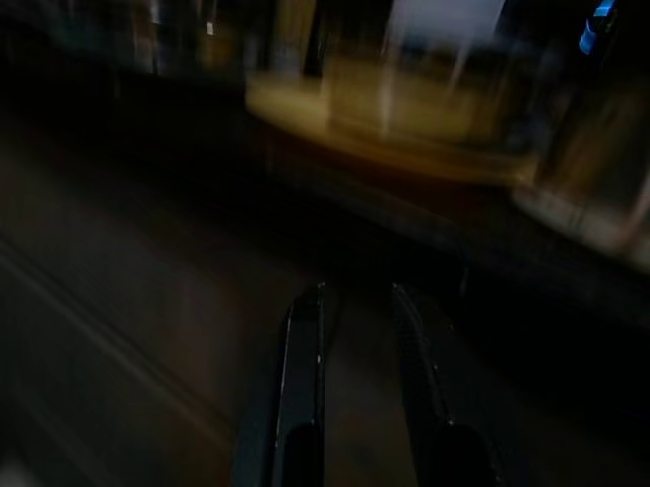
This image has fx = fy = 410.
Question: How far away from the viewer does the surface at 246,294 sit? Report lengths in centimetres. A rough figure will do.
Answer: 28

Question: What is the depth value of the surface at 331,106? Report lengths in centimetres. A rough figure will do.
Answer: 28

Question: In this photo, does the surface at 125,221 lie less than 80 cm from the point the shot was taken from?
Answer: yes

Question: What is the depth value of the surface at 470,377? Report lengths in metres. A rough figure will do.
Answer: 0.07

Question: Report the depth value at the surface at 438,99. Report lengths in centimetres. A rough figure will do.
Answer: 25

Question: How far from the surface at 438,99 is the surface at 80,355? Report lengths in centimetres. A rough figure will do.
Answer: 45

